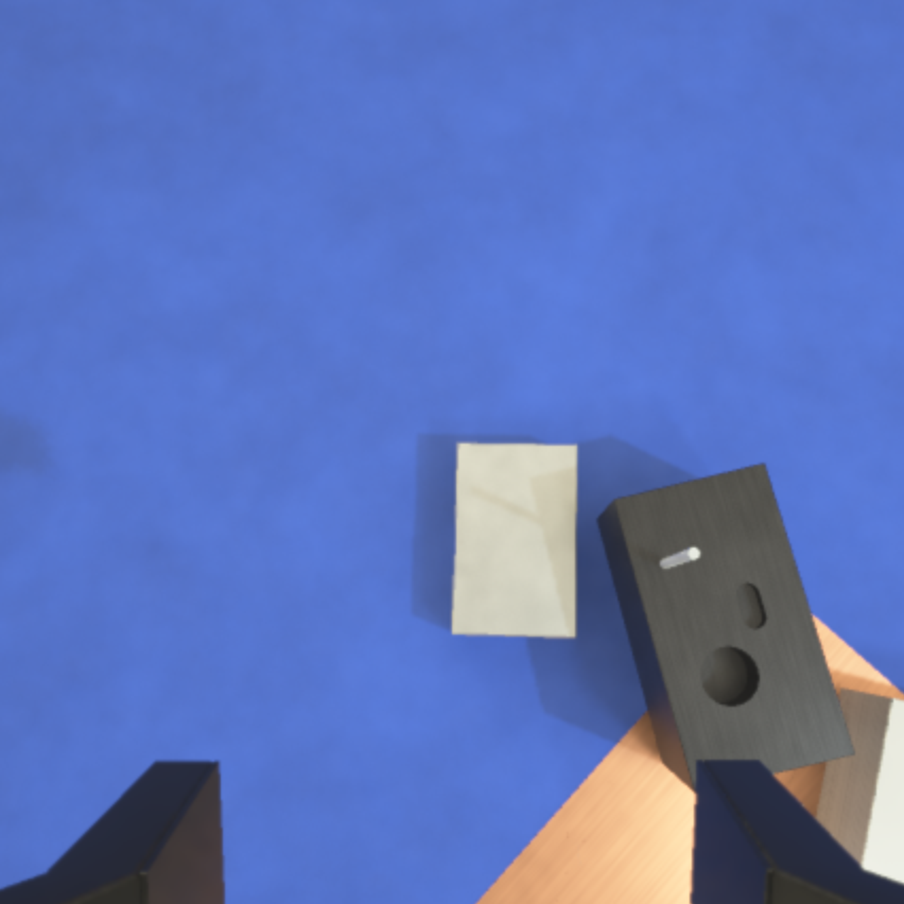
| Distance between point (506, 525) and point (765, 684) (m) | 0.137 m |
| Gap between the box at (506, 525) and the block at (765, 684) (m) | 0.013 m |
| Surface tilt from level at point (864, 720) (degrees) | 90° |
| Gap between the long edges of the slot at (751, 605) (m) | 0.010 m |
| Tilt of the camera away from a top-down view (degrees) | 13° |
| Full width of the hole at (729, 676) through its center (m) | 0.025 m |
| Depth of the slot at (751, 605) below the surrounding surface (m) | 0.006 m |
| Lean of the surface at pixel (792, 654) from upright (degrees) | 90° |
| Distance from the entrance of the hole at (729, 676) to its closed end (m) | 0.016 m |
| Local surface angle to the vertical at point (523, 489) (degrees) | 90° |
